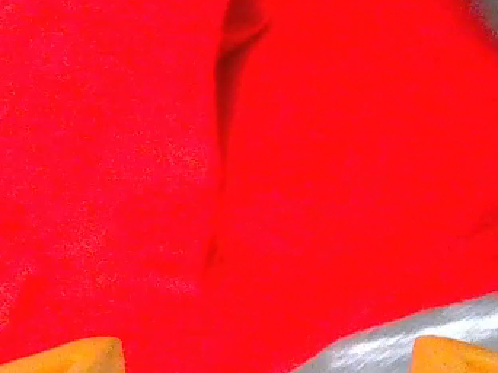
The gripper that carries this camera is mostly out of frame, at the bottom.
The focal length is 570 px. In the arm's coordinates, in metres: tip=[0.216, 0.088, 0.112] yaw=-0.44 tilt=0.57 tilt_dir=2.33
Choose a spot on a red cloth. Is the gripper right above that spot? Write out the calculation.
Red cloth: pixel (380, 146)
Spot straight below the gripper: (420, 204)
Error right in the image ~ -0.013 m
Error up in the image ~ 0.015 m
Image right, in the arm's axes = (cos(yaw), sin(yaw)) = (cos(-0.44), sin(-0.44)) = (0.905, -0.426)
Image up, in the arm's axes = (-sin(yaw), cos(yaw)) = (0.426, 0.905)
Move = error right * image right + error up * image up = -0.013 * (0.905, -0.426) + 0.015 * (0.426, 0.905) = (-0.005, 0.019) m
Goal = tip + move = (0.216, 0.088) + (-0.005, 0.019) = (0.211, 0.107) m
Length of the move = sqrt((-0.005)**2 + 0.019**2) = 0.01965 m
Lined up (within 0.02 m)? 0.01965 < 0.02, so yes
